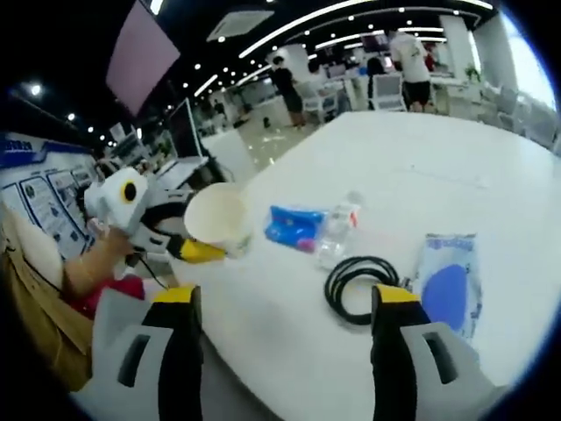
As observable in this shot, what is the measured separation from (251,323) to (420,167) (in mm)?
532

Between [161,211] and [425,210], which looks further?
[425,210]

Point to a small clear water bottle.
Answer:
(334, 231)

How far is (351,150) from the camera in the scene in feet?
1.919

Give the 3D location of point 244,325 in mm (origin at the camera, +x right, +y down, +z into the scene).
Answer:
(-66, 195, 255)

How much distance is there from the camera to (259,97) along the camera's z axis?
4.543 m

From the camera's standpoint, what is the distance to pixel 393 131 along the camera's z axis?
0.607 m

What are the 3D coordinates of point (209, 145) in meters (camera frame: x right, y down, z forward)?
(-0.804, -0.673, 1.825)

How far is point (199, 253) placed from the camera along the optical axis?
6.95 inches

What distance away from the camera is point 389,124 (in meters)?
0.677

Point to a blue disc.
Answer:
[448,288]

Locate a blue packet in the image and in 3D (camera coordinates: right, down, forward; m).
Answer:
[294, 226], at (0.021, 0.041, 0.383)

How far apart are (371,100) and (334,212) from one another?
2322 millimetres

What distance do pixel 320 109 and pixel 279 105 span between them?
184.8 cm

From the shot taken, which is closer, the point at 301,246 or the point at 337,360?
the point at 337,360

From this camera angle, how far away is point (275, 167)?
2.237ft

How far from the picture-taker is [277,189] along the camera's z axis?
55.0cm

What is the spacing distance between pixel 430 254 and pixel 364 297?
0.128 metres

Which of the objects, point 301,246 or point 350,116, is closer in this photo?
point 301,246

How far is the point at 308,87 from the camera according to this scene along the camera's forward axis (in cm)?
244.7

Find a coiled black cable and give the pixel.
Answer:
(358,289)
